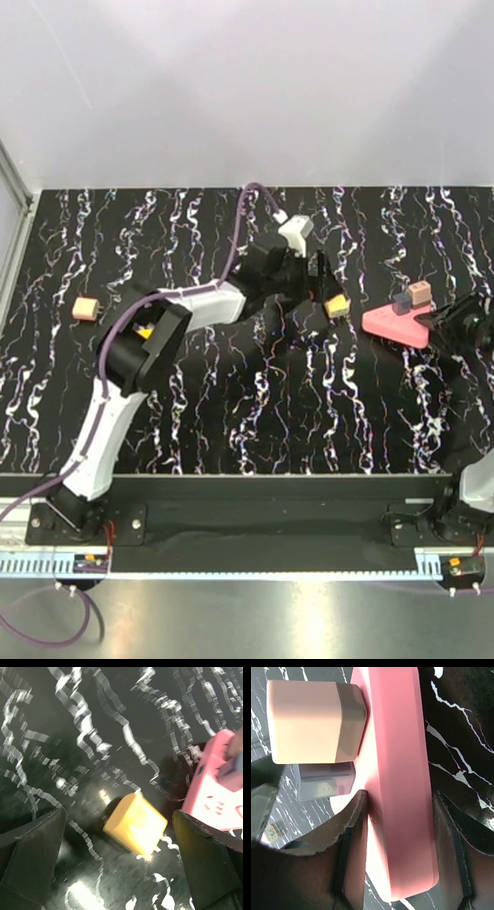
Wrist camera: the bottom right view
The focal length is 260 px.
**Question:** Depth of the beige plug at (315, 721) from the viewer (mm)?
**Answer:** Roughly 118 mm from the viewpoint.

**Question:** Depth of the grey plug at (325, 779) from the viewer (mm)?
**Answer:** Roughly 154 mm from the viewpoint.

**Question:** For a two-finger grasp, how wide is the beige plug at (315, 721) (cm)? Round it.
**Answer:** 4 cm wide.

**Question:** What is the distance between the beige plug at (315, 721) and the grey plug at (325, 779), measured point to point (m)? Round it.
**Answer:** Just about 0.05 m.

